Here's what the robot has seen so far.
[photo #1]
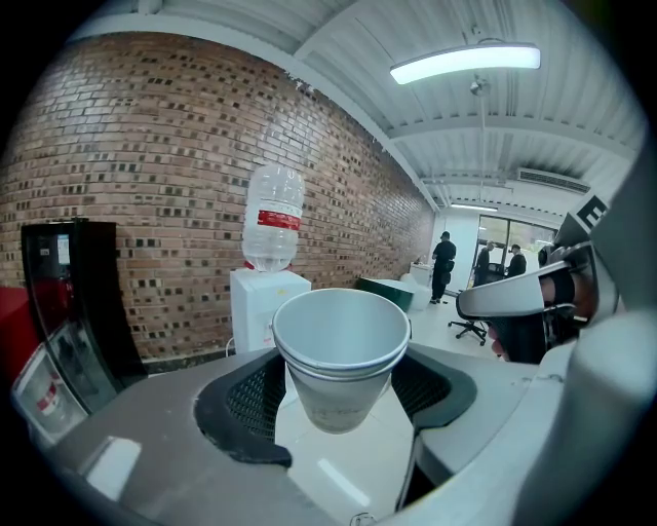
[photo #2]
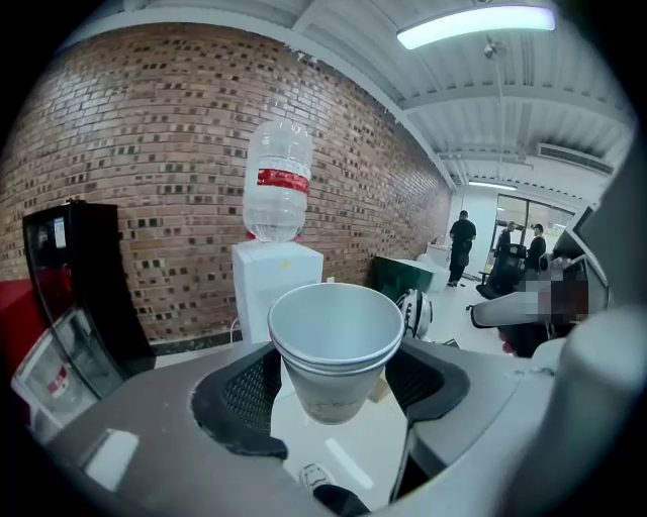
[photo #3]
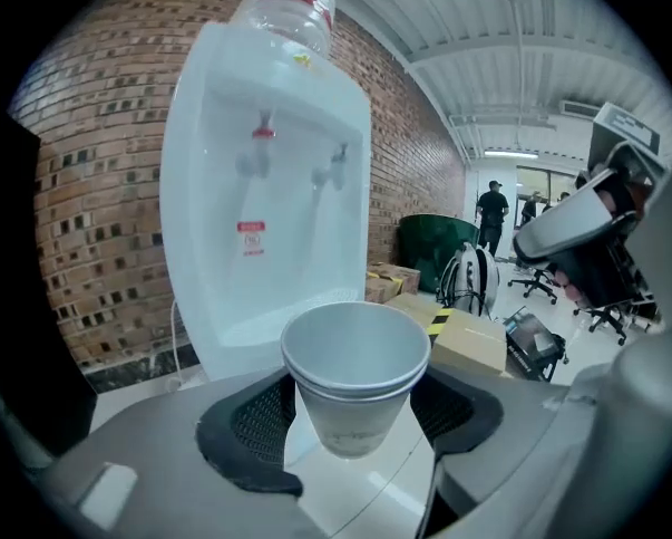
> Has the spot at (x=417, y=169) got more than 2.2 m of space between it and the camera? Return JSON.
{"result": false}
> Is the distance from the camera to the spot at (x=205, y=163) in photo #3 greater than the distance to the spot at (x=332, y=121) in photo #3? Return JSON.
{"result": false}
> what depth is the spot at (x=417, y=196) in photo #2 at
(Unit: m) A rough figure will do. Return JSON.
{"result_m": 2.0}
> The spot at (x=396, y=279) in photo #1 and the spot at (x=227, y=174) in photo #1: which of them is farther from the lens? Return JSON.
{"result": "spot at (x=396, y=279) in photo #1"}
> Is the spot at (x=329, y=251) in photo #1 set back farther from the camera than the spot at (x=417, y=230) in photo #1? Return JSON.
{"result": false}
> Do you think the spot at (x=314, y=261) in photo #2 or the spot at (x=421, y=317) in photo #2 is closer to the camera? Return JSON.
{"result": "spot at (x=314, y=261) in photo #2"}
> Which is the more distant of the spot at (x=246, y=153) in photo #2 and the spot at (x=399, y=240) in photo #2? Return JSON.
{"result": "spot at (x=399, y=240) in photo #2"}
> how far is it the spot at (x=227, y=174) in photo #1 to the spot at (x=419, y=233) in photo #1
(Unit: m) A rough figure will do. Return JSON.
{"result_m": 3.5}
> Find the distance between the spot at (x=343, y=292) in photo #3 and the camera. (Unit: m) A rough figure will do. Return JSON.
{"result_m": 0.3}
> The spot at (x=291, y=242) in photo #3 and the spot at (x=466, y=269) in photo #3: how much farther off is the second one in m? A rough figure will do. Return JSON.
{"result_m": 0.5}
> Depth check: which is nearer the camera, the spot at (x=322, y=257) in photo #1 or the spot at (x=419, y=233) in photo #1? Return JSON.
{"result": "spot at (x=322, y=257) in photo #1"}
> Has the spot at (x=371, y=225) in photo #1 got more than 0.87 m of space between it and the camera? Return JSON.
{"result": true}
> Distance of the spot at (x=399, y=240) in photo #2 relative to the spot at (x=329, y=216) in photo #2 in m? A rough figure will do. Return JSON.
{"result_m": 1.3}
